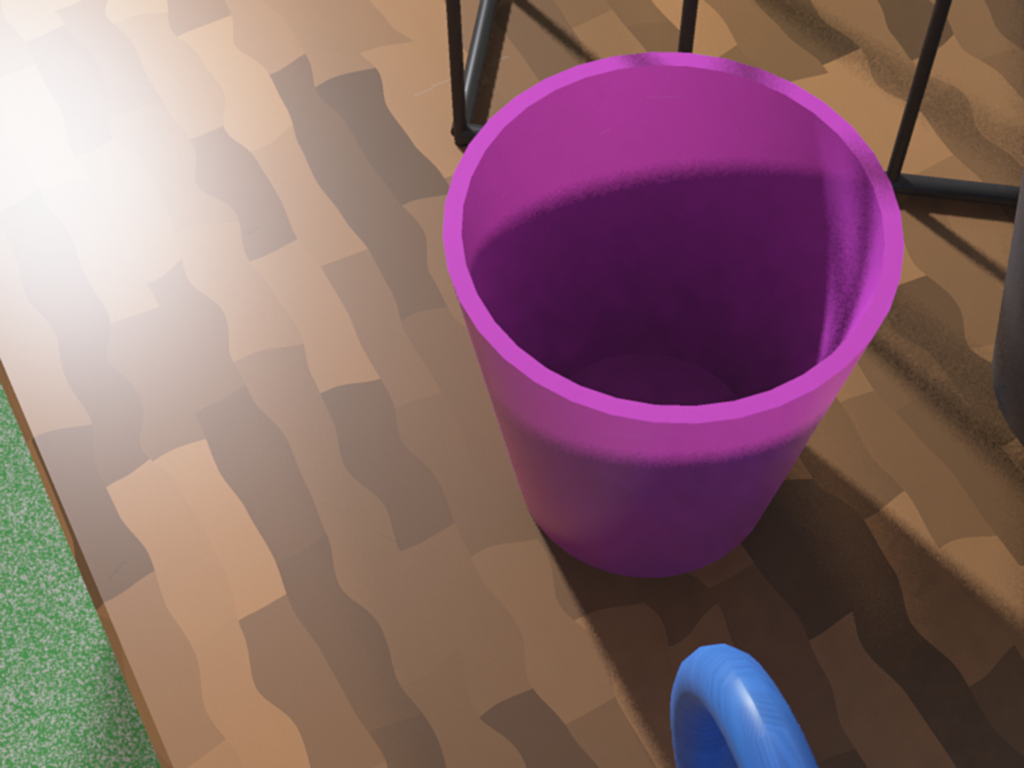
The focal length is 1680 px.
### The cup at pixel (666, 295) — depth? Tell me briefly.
It's about 33.0 cm away.

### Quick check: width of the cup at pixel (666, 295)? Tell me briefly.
About 7.1 cm.

